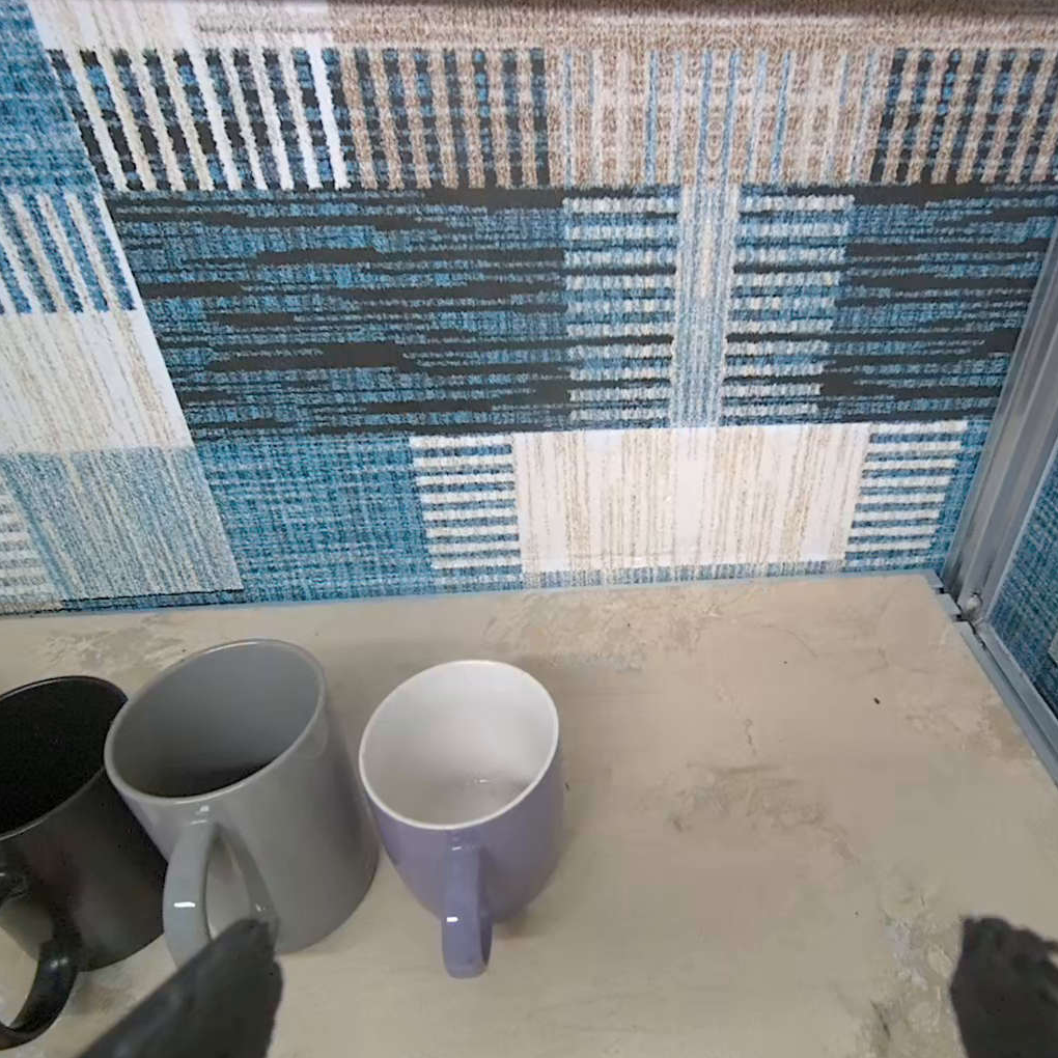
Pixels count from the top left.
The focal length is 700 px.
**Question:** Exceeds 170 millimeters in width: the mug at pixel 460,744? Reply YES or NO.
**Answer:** NO

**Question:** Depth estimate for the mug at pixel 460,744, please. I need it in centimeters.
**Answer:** approx. 36.9 centimeters

